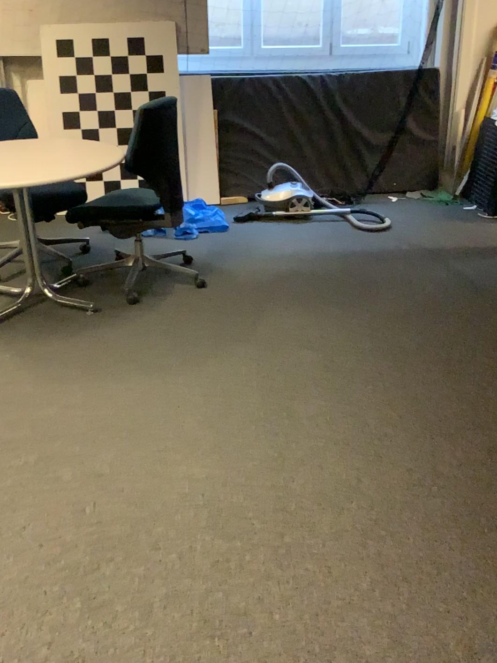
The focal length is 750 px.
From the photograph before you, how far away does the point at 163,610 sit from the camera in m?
1.94

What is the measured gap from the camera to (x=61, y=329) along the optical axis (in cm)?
350

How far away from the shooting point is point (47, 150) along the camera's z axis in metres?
3.71

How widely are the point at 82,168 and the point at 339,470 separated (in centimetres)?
192

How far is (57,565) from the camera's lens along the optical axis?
2090mm

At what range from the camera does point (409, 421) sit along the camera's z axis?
2.74 m

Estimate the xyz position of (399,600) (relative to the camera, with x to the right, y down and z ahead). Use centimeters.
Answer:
(39, 69, 195)

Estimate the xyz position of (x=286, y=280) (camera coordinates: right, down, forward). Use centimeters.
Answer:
(20, -28, 402)

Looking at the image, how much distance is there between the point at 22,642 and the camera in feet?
6.07

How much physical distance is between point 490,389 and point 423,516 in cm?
86

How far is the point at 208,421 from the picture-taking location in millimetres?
2762

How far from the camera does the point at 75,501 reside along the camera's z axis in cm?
234

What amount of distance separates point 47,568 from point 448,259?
9.78ft

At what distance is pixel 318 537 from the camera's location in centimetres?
218

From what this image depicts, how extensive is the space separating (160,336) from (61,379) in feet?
1.73

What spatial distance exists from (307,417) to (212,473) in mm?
474

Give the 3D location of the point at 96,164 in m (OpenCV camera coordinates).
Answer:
(-0.71, -0.79, 3.50)

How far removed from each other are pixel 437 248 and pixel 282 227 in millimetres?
1002
